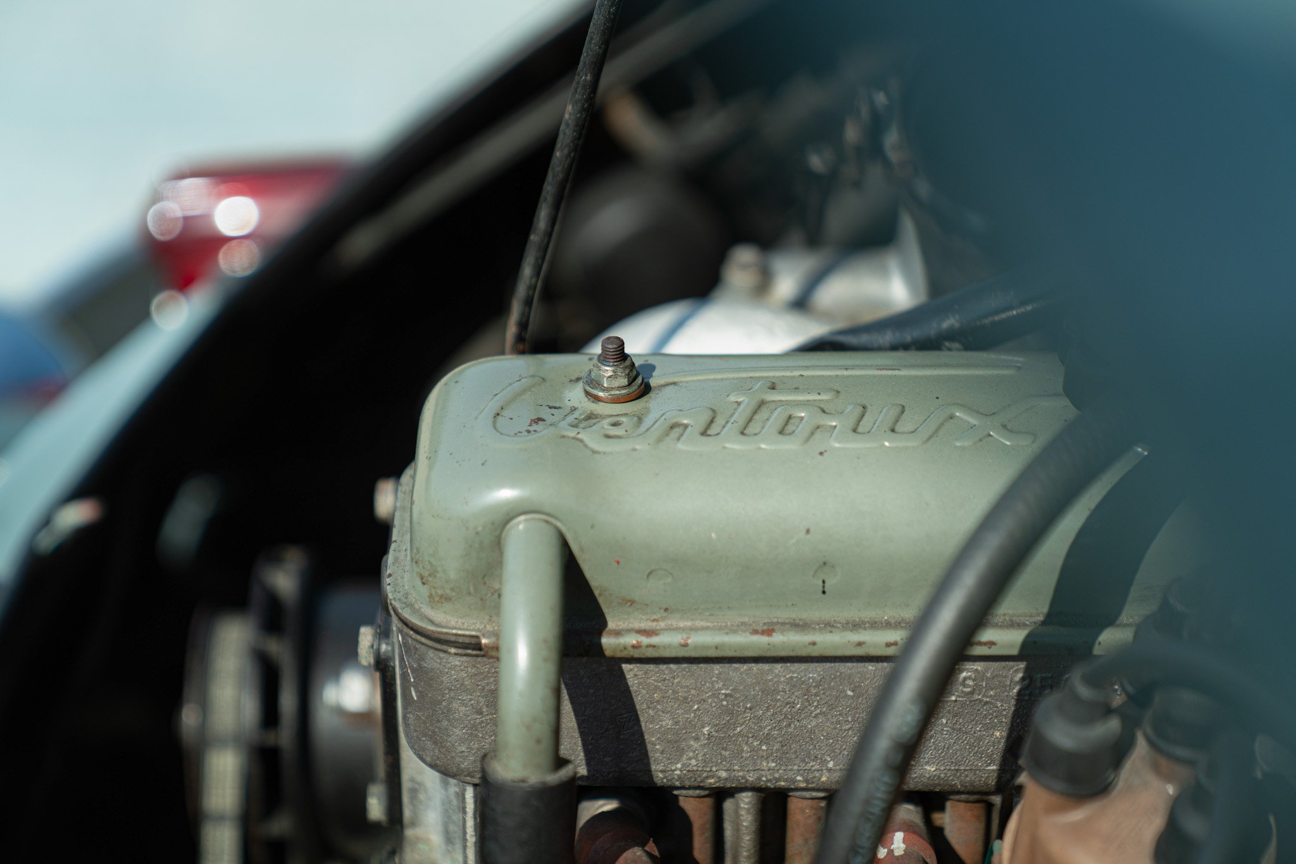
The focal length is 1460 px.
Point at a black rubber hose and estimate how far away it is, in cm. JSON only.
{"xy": [957, 320], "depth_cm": 58.5}
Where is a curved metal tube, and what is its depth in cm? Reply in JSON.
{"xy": [529, 651], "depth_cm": 47.1}
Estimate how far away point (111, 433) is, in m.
0.836
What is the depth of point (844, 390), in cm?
54.4
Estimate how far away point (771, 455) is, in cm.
51.4
